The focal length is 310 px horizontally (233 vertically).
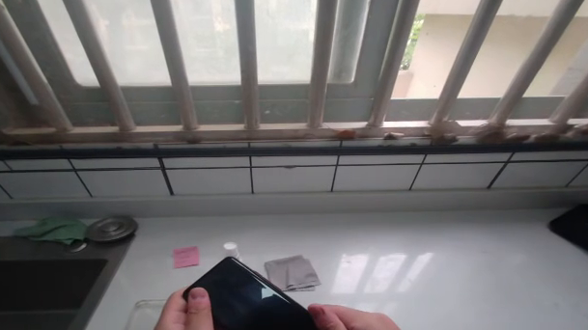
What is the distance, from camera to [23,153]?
18.88 inches

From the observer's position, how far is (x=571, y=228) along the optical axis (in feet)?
1.892

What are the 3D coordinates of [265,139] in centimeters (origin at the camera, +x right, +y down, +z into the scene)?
(-4.9, -5.4, 51.1)

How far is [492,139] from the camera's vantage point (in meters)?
0.551

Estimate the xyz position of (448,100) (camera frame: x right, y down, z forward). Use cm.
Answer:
(23.2, -12.7, 51.3)

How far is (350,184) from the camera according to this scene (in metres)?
0.587

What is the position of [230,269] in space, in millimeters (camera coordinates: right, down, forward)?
(-72, 159, 329)

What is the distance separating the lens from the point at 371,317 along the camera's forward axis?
279 millimetres

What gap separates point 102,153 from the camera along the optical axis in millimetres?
494

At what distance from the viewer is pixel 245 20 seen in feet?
1.350

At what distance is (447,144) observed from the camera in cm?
54.6

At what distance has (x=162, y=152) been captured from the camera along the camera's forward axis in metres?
0.504

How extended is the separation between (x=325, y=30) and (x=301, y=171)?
10.77 inches
